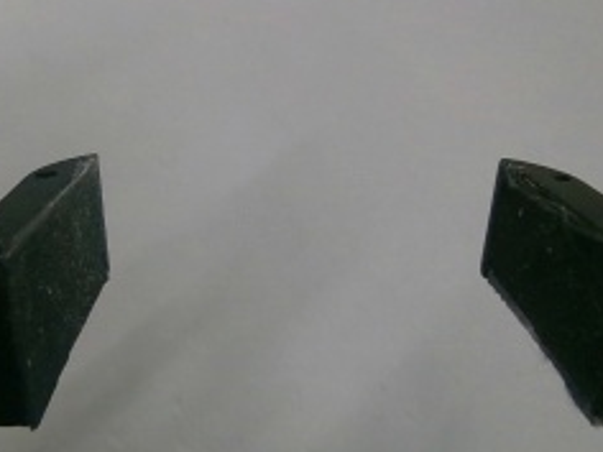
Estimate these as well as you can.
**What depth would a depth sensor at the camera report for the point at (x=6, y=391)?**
about 7.4 centimetres

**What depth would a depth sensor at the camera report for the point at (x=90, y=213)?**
about 9.8 centimetres

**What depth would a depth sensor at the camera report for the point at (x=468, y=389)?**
about 16.2 centimetres

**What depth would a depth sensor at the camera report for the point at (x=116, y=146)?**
about 16.5 centimetres

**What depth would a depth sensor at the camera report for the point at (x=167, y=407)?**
about 13.9 centimetres

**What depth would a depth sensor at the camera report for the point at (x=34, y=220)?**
about 7.8 centimetres

